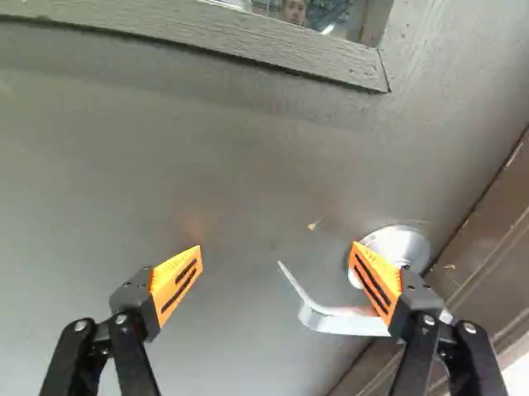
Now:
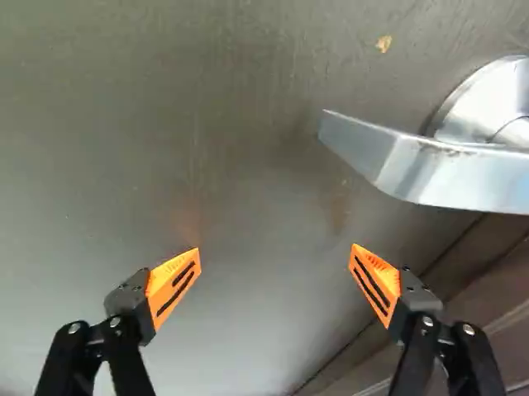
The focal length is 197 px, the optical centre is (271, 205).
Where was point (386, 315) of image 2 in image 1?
on the gripper
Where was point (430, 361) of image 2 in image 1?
on the gripper
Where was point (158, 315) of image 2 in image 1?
moved
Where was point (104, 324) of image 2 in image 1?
on the gripper
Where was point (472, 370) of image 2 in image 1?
on the gripper
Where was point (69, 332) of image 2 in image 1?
on the gripper
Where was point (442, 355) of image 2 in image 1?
on the gripper
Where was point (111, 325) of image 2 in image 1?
on the gripper
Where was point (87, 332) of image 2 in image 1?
on the gripper
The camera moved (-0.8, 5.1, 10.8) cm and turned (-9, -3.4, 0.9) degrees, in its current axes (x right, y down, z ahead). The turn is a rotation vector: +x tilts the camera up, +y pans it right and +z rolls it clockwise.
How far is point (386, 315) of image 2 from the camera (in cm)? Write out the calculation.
Same point in image 1: it moves with the camera, so can't triangulate
Depth ≈ 12.6 cm
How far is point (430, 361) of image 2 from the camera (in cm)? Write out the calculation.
Same point in image 1: it moves with the camera, so can't triangulate
Depth ≈ 8.5 cm
